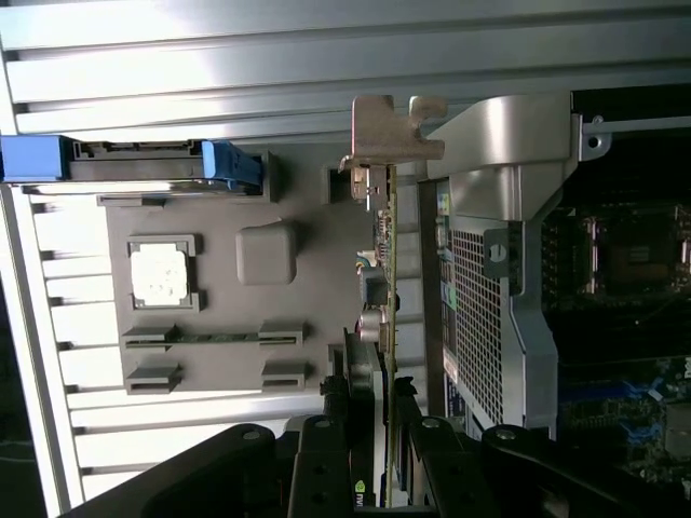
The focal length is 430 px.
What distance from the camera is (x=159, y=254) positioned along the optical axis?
13.27 inches

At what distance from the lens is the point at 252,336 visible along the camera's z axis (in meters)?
0.353

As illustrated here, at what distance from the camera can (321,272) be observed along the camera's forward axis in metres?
0.358

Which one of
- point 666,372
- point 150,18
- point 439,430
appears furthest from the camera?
point 666,372

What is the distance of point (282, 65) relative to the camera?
1.115ft

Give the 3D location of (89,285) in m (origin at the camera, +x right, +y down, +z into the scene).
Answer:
(-0.219, 0.018, 0.361)

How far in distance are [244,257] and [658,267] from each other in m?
0.339

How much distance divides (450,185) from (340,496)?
0.840 feet

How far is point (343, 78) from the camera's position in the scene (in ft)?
1.124

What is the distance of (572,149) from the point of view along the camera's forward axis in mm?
189

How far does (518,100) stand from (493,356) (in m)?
0.137

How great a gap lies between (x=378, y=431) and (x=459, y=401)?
0.255 meters

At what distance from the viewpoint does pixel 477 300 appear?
263 mm

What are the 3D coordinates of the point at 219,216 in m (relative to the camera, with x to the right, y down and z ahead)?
(-0.102, -0.039, 0.349)

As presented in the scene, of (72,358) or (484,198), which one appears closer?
(484,198)

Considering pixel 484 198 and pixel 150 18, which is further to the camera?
pixel 150 18

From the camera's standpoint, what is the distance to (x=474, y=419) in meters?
0.354

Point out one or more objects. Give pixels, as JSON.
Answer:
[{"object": "gpu", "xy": [387, 270]}]
